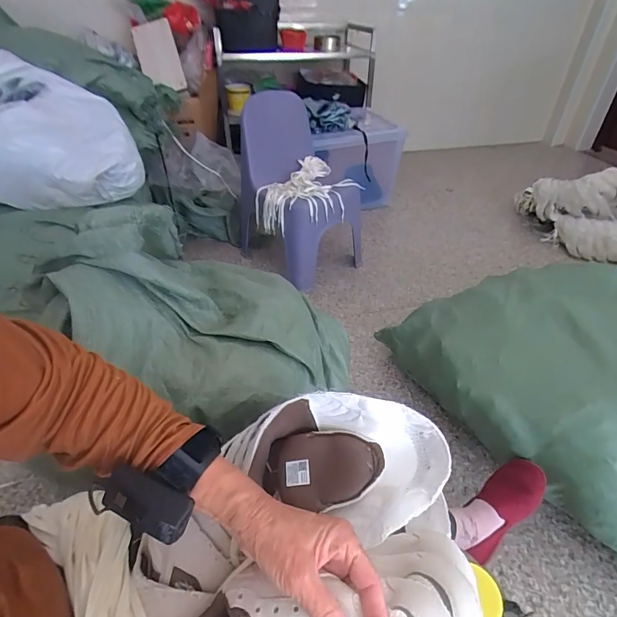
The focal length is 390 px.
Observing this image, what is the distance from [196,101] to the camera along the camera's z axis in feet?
5.490

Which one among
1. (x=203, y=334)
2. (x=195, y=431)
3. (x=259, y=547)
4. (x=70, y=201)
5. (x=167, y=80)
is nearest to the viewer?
(x=259, y=547)

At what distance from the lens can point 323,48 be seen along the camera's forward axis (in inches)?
68.52

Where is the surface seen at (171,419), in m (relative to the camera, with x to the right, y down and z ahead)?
(-0.124, 0.100, 0.349)

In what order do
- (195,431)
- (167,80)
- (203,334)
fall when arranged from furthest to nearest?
(167,80), (203,334), (195,431)

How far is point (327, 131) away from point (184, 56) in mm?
759

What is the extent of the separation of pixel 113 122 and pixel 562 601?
1.507 m

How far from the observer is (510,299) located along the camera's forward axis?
0.912 meters

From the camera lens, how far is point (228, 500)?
326mm

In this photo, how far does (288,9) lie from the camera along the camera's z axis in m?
1.953

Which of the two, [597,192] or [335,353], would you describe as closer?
[335,353]

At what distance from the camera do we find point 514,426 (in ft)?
2.462

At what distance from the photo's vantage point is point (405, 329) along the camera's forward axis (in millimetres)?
1049

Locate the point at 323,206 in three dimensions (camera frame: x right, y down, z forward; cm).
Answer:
(4.9, -33.6, 127.5)

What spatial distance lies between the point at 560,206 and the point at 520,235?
0.179 metres

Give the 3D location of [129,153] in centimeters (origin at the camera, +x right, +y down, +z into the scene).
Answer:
(-50.6, -43.8, 109.3)

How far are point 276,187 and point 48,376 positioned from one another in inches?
44.04

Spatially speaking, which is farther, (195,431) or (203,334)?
(203,334)

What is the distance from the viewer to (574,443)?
68.7 centimetres

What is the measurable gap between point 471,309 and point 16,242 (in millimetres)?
1124

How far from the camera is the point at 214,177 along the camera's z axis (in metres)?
1.636

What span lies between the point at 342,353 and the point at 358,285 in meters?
0.618

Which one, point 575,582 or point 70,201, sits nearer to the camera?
point 575,582
